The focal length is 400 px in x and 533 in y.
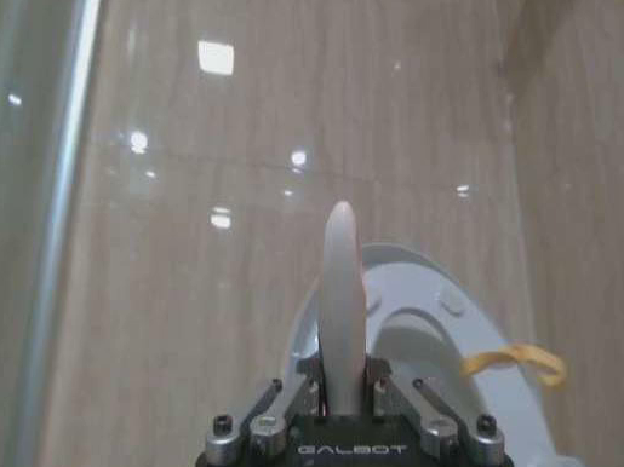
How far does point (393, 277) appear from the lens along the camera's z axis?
0.569 metres

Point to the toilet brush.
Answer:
(343, 315)

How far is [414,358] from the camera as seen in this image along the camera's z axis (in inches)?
22.77

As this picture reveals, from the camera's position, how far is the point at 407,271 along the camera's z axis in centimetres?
57.4

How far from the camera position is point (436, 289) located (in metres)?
0.573

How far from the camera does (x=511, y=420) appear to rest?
500mm

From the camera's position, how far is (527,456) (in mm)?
481

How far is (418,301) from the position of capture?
0.562 metres
